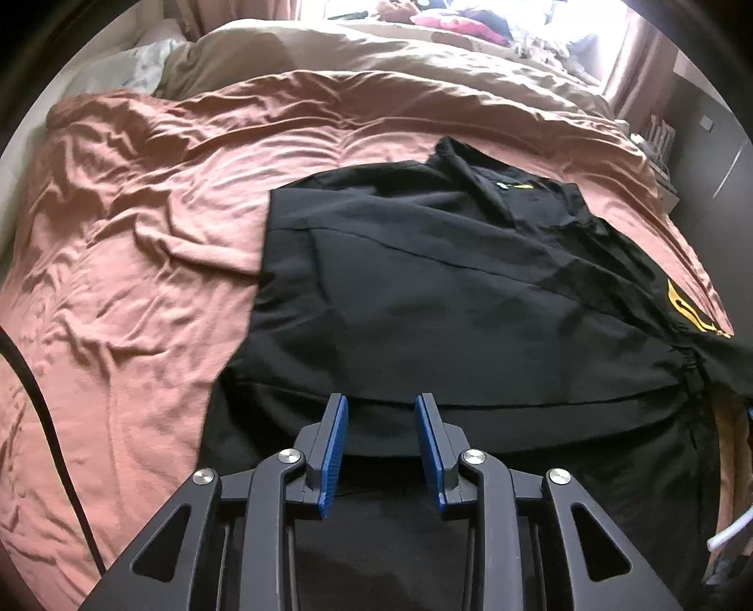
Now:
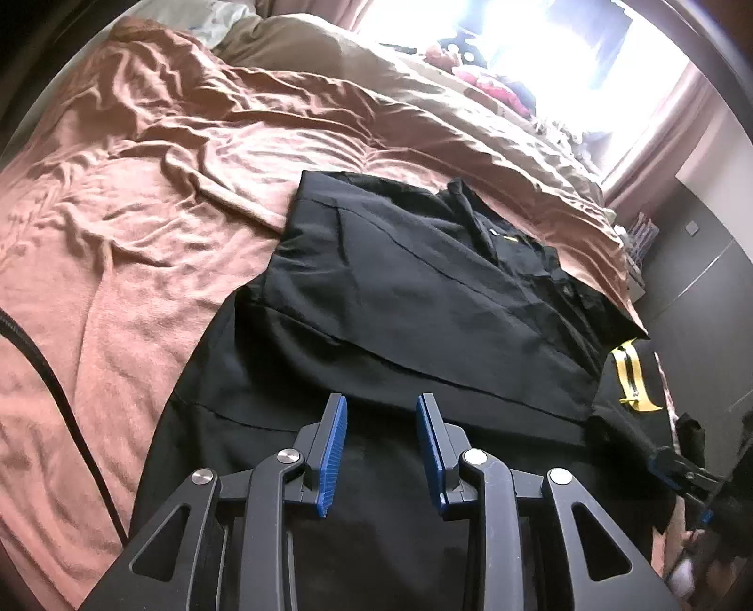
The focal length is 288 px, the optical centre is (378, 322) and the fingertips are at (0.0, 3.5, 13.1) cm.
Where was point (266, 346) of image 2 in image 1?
[264, 422]
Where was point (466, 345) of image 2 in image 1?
[490, 350]
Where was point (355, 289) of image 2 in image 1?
[343, 330]
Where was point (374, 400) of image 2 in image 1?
[386, 453]
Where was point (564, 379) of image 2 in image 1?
[614, 348]
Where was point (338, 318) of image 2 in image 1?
[330, 372]
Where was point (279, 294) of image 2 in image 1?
[262, 364]
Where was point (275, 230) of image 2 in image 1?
[252, 275]
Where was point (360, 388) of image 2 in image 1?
[369, 439]
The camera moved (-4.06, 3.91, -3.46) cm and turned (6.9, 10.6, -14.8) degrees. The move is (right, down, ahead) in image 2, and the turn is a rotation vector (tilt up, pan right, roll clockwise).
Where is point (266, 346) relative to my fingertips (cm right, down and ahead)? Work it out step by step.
Match in image 1: (264, 422)
Lens distortion: too large to triangulate
Estimated depth ≈ 16.6 cm
Right of the camera ≈ -6.9 cm
Down from the camera ≈ 1.4 cm
Offset = (right, down, depth) - fingertips = (-6.9, 1.4, 16.6) - (0.0, 3.5, 13.1) = (-6.9, -2.1, 3.5) cm
Between the fingers? no
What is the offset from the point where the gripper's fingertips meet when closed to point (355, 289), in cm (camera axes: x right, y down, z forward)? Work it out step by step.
Match in image 1: (343, 330)
Lens distortion: small
Without the rotation = (343, 330) rotated by (-6.9, -10.6, 14.8) degrees = (281, 349)
Disparity in x = 281 - 355 = -74 px
Pixels from centre = 281 - 378 = -97 px
Depth = (focal length × move right - pixels from centre × move ahead) / disparity = (288 × (-4.06) - (-97) × (-3.46)) / (-74) = (-1169.28 - 335.62) / (-74) = -1504.9 / (-74) = 20.3 cm
Right of the camera = (x - centre x) × depth / focal length = (355 - 378) × 20.3 / 288 = -1.6 cm
Down from the camera = (y - centre y) × depth / focal length = (289 - 322) × 20.3 / 288 = -2.3 cm
Offset = (right, down, depth) - fingertips = (-1.6, -2.3, 20.3) - (0.0, 3.5, 13.1) = (-1.6, -5.8, 7.2) cm
Between the fingers? no
